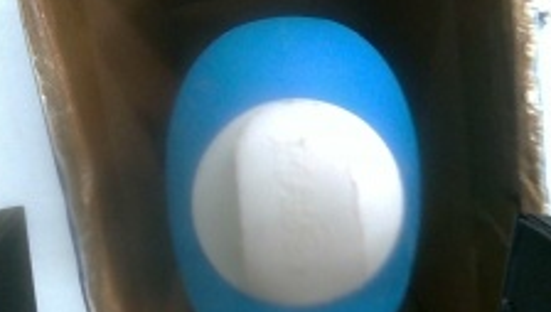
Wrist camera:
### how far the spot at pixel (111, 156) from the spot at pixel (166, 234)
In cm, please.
4.8 cm

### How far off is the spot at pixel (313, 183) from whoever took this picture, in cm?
8.1 cm

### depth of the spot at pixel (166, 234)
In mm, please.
176 mm

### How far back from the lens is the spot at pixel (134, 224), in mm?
146 mm

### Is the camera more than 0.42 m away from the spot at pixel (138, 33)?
no

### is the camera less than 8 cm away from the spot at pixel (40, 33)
no

